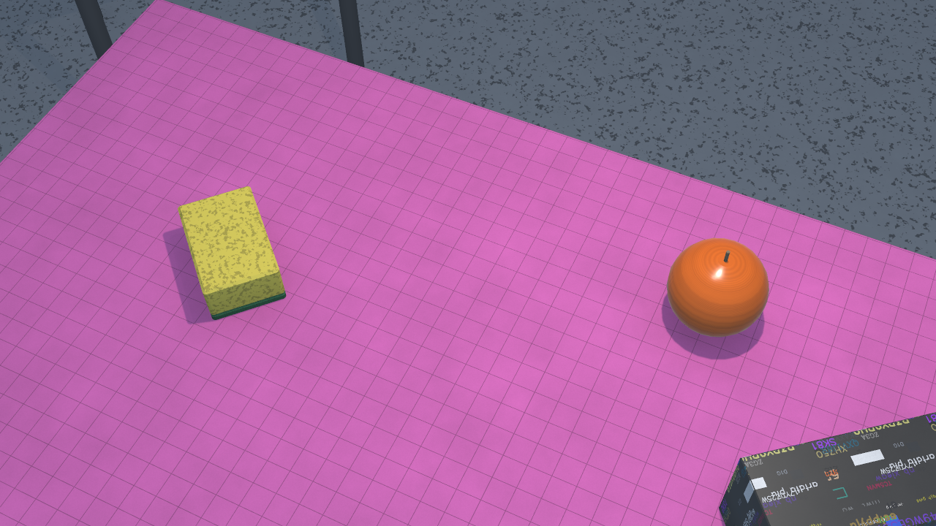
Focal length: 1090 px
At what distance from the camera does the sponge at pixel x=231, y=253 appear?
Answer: 79.1 cm
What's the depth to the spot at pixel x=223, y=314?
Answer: 79.8 cm
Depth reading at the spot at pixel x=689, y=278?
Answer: 74.9 cm
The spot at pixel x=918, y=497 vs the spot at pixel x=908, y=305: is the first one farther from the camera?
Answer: no
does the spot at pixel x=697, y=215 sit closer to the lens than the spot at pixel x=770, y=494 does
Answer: no
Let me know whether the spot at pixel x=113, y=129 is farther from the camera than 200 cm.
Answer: no
